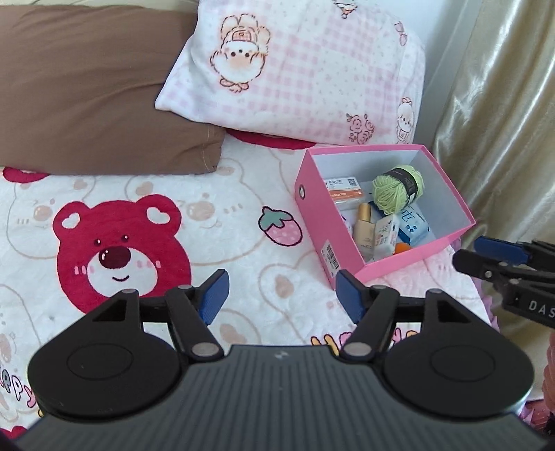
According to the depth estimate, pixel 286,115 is 476 mm from the camera.
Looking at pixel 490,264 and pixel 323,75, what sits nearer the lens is pixel 490,264.
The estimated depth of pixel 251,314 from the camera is 338 mm.
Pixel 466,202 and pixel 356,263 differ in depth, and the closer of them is pixel 356,263.
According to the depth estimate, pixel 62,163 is 359 mm from the camera.
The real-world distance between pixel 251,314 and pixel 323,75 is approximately 467 mm.
